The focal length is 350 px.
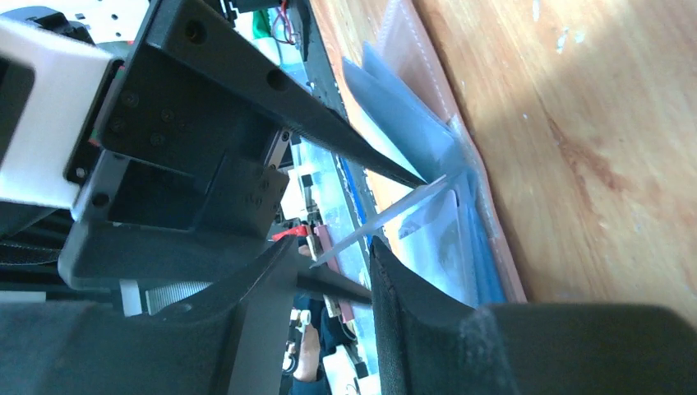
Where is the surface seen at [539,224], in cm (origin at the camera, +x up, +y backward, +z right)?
(-0.8, -9.9, 5.5)

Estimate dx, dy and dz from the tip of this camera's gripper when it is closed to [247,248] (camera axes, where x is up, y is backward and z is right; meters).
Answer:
(-0.004, -0.008, -0.037)

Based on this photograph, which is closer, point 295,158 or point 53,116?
point 53,116

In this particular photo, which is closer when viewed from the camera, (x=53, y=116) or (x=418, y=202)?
(x=53, y=116)

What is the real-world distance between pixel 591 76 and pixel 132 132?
0.138 meters

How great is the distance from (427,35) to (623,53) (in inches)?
3.10

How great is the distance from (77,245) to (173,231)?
3.1cm

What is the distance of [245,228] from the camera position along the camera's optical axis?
0.186 meters

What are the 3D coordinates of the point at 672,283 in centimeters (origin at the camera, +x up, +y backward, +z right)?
(-1.7, -6.7, 6.2)

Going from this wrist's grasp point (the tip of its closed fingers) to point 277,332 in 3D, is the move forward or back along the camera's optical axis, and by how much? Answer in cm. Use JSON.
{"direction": "back", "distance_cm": 4.4}

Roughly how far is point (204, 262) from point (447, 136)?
107mm

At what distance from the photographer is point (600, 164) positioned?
0.246ft

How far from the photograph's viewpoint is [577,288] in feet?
0.299

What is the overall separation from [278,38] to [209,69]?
0.472 meters

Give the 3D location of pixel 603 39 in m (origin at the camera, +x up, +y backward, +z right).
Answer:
(0.030, -0.067, 0.050)

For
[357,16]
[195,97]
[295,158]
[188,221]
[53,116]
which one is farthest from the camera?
[295,158]

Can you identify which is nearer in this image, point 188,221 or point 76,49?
point 76,49

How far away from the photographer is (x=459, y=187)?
0.128 meters

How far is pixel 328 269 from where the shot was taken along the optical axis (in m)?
0.167

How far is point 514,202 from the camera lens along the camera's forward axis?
10.7 cm

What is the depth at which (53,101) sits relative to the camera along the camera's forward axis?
116 mm

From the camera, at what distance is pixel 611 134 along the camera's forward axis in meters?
0.071

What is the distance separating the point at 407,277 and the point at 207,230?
108mm

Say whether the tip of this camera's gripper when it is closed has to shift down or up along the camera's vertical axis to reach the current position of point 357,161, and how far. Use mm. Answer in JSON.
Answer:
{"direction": "up", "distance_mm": 34}

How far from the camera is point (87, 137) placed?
0.124m

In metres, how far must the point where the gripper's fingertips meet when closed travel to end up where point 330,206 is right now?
0.446

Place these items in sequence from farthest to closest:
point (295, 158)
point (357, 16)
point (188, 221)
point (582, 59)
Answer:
point (295, 158)
point (357, 16)
point (188, 221)
point (582, 59)
